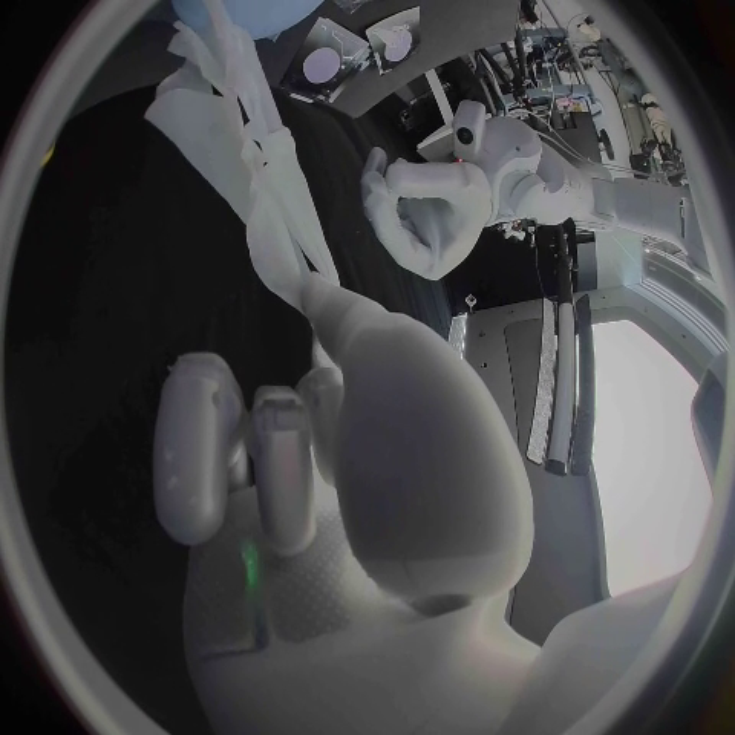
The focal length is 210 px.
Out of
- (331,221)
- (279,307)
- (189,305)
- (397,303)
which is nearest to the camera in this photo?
(189,305)

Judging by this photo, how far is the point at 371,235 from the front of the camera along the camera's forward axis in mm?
1093

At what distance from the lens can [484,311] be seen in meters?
2.241

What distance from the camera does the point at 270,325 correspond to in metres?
0.583

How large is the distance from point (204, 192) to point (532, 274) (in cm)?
285.1

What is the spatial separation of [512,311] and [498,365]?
82.9 centimetres

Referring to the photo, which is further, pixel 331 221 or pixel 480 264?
pixel 480 264

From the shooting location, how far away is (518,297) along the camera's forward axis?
2037 millimetres

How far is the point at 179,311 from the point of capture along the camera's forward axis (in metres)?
0.378

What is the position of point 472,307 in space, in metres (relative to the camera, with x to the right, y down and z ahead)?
(1.401, -0.602, 2.364)

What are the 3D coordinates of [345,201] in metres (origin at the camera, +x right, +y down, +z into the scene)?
(-0.084, -0.676, 0.930)

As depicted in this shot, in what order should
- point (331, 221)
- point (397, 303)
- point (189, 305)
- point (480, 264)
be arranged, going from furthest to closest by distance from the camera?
point (480, 264)
point (397, 303)
point (331, 221)
point (189, 305)

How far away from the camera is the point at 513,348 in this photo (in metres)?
1.638

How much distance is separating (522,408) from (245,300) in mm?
1702

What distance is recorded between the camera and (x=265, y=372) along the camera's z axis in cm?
55.8

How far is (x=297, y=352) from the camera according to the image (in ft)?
2.157

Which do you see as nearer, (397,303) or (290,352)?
(290,352)

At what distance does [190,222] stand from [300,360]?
0.471m

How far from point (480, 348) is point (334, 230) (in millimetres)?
1670

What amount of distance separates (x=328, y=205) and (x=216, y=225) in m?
0.540

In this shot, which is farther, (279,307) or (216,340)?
(279,307)

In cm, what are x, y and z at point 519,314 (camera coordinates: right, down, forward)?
(177.3, -46.5, 189.9)

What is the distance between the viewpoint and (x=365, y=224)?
3.449 ft
